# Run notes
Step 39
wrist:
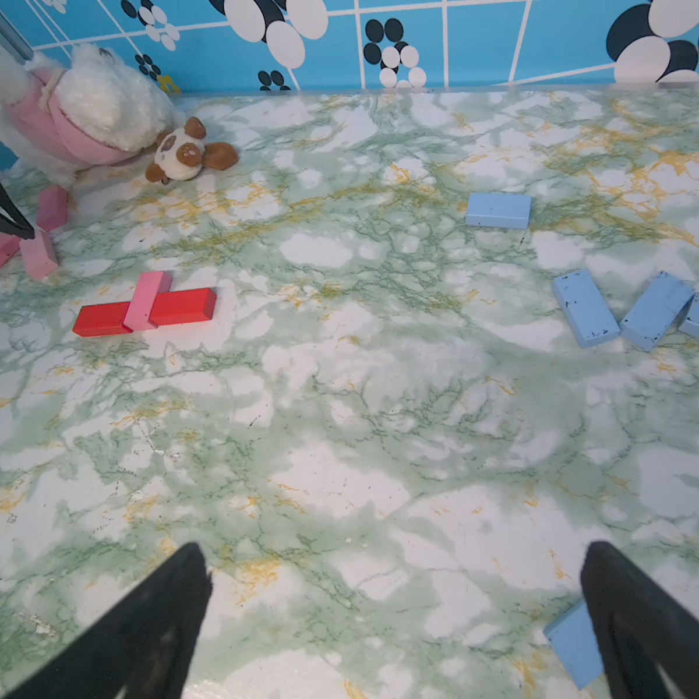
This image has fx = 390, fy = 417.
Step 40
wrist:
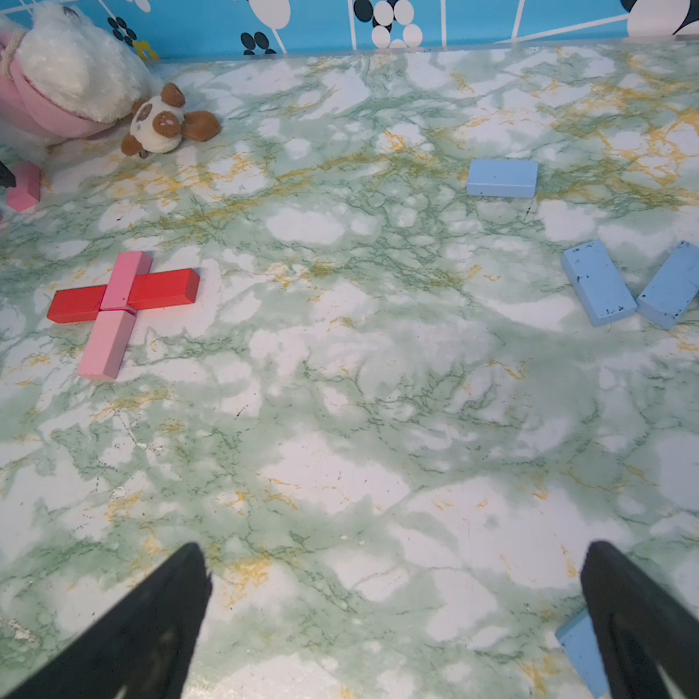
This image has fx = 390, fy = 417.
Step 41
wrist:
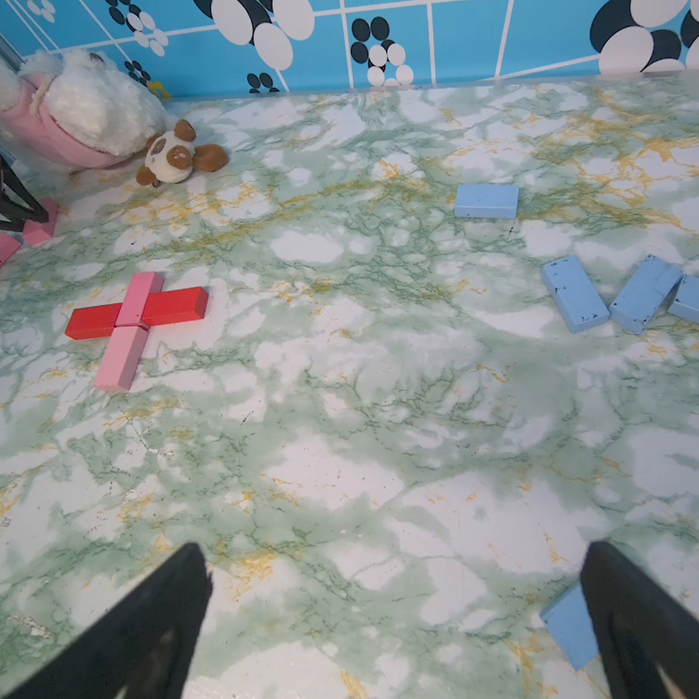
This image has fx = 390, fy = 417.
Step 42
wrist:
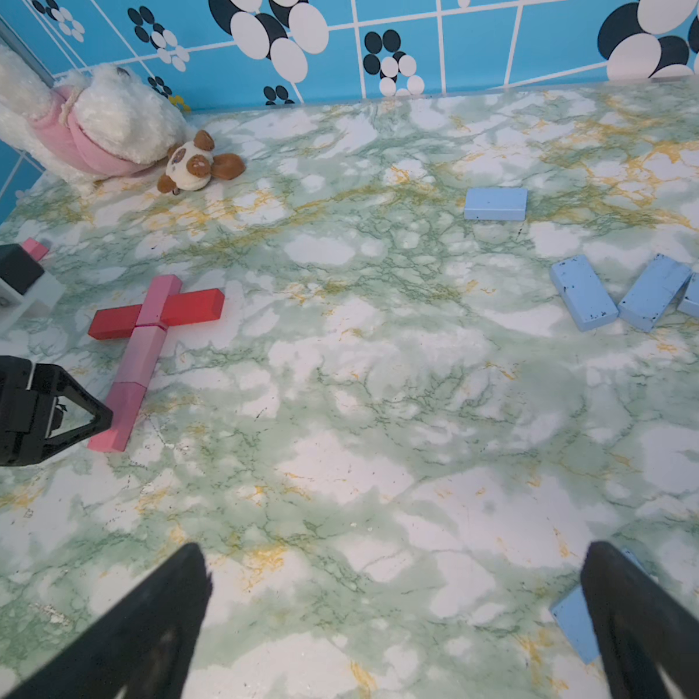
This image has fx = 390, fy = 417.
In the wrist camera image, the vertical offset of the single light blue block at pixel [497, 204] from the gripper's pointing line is 28 mm up.
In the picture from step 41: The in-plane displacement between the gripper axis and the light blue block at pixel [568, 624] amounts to 109 mm to the right and 159 mm down.
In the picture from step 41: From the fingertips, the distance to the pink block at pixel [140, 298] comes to 417 mm.
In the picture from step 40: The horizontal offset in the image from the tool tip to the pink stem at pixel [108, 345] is 254 mm to the left.
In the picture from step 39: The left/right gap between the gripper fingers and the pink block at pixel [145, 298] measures 255 mm to the left.
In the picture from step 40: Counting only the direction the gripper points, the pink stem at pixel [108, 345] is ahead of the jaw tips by 249 mm.
